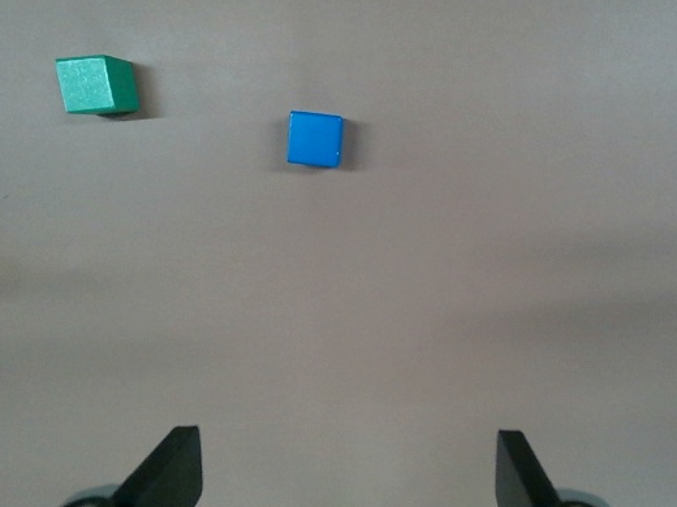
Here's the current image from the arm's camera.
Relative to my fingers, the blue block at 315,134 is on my left.
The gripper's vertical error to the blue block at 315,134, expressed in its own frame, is 14.2 cm up.
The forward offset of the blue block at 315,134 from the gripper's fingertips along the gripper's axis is 33.9 cm.
